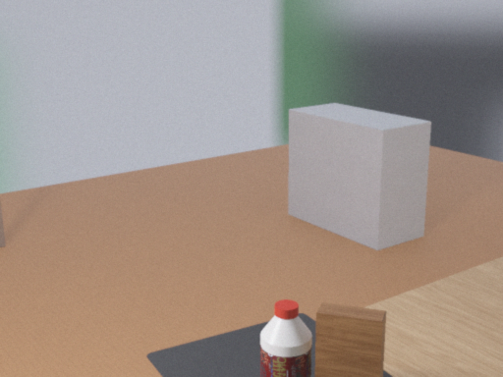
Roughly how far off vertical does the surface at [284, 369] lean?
0°.
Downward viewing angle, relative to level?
16°.
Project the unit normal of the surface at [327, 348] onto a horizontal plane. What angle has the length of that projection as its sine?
90°.
